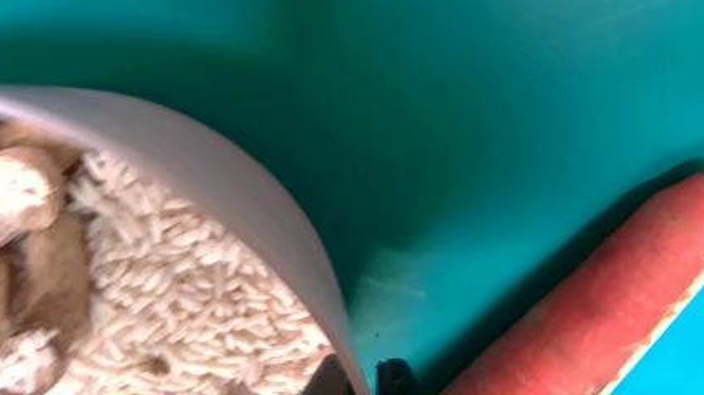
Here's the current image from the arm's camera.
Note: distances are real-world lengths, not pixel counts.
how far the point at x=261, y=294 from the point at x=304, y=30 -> 2.0 inches
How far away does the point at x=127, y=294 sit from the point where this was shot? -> 4.0 inches
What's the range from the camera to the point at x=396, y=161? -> 4.2 inches
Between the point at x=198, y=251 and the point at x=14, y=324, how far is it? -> 1.3 inches
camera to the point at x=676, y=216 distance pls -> 3.8 inches
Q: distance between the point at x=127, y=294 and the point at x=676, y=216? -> 4.0 inches
